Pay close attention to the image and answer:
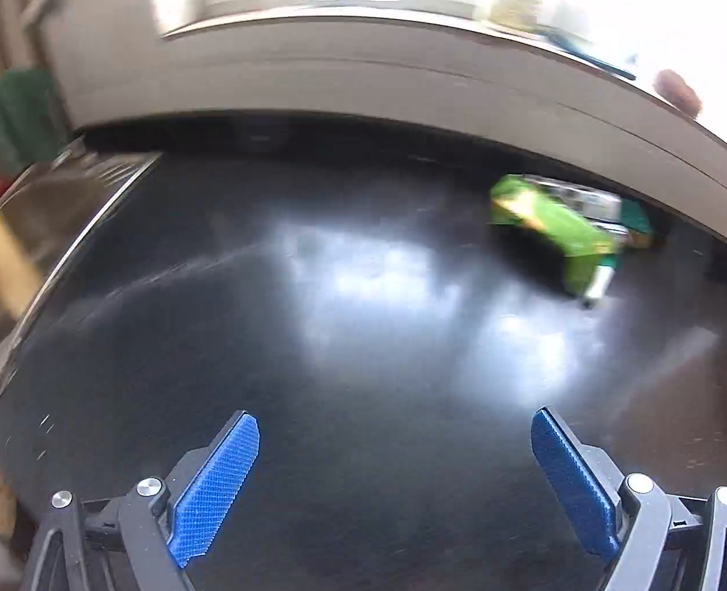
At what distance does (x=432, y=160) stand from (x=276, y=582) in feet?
1.428

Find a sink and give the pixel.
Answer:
(15, 245)

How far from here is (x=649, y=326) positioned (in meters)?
0.264

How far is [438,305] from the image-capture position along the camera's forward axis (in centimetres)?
27.5

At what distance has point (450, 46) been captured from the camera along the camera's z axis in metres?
0.296

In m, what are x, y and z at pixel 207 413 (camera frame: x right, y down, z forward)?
(-0.111, 0.081, 0.222)

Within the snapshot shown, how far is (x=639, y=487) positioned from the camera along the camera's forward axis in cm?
5.5

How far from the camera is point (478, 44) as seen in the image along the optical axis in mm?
284

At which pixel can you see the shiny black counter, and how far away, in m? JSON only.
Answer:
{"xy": [389, 343], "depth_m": 0.256}

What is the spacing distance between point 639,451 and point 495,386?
0.140 m

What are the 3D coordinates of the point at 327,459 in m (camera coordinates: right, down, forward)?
(-0.024, 0.103, 0.205)

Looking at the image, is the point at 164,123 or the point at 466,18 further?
the point at 164,123

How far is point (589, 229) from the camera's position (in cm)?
26.6

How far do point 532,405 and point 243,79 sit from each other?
1.581ft

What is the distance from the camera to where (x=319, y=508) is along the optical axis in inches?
7.34

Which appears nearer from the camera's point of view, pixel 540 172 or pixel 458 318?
pixel 458 318

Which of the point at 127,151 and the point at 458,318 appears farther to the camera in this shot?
the point at 127,151

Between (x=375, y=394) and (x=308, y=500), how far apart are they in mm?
85

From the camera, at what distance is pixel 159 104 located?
1.402 feet
